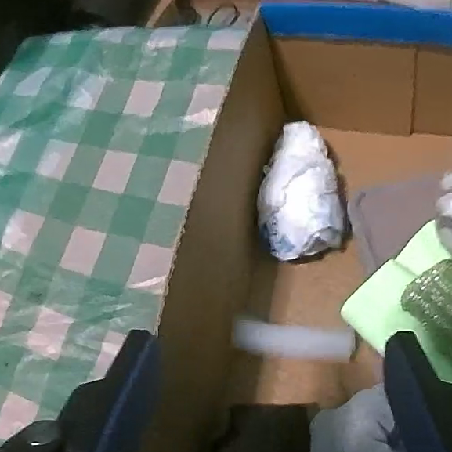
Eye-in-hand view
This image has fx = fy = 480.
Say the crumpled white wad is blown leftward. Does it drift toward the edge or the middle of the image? The middle
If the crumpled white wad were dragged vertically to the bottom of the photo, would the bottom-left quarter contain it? No
